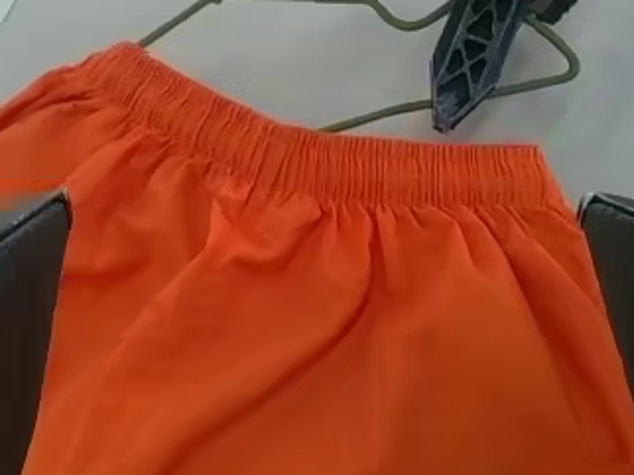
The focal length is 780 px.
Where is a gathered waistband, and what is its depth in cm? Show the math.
Pixel: (280, 158)
Endpoints: (95, 90), (547, 206)
Apparent size = √((547 - 95)² + (206 - 90)²) = 467 px
Physical size ≈ 23.2 cm
Depth = focal length · physical size / apparent size = 780 · 23.2 / 467 = 38.7 cm
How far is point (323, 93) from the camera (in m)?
0.42
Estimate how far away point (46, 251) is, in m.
0.09
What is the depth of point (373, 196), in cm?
34.2
